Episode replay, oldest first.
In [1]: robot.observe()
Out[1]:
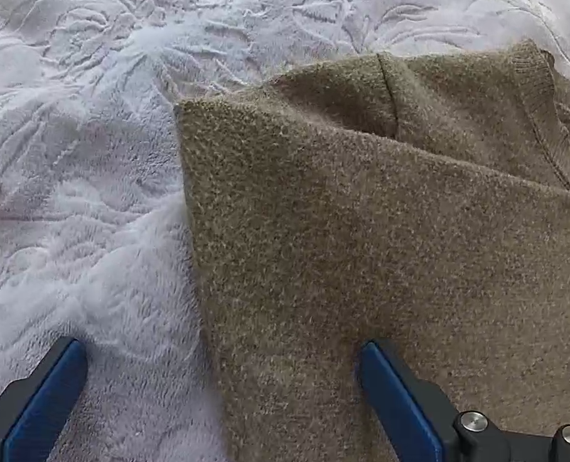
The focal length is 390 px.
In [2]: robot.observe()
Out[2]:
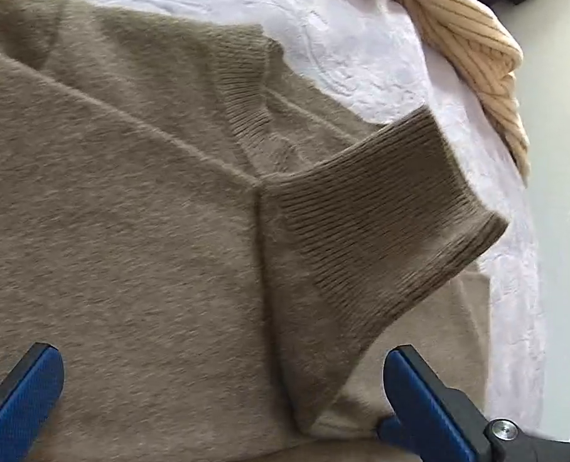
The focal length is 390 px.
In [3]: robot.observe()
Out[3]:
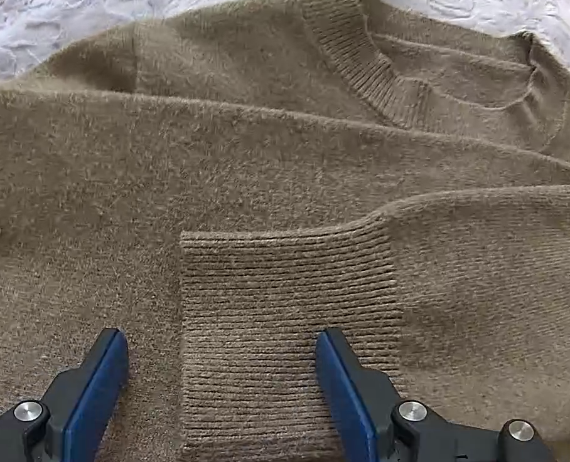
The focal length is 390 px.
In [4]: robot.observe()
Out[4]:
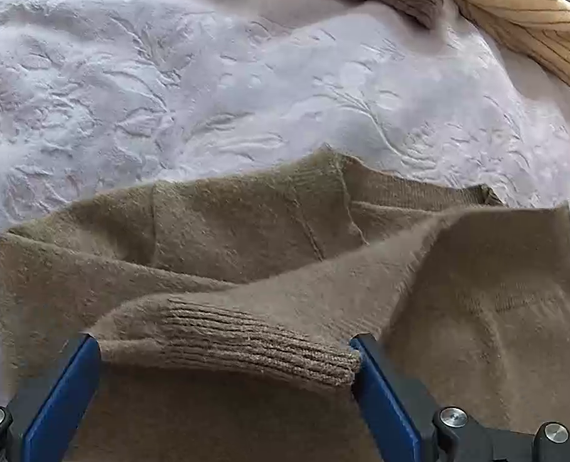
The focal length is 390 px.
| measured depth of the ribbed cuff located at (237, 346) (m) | 0.118 |
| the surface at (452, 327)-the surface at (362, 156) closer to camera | surface at (452, 327) |
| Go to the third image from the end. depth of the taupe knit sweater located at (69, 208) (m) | 0.124 |
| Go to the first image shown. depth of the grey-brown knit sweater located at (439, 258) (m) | 0.132 |
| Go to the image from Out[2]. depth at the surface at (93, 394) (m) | 0.115 |
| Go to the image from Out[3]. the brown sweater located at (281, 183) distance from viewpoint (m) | 0.149 |
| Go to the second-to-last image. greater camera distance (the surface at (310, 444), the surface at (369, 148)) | surface at (369, 148) |
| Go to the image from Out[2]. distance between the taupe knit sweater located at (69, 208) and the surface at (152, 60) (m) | 0.077 |
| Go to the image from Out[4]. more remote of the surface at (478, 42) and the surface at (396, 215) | surface at (478, 42) |
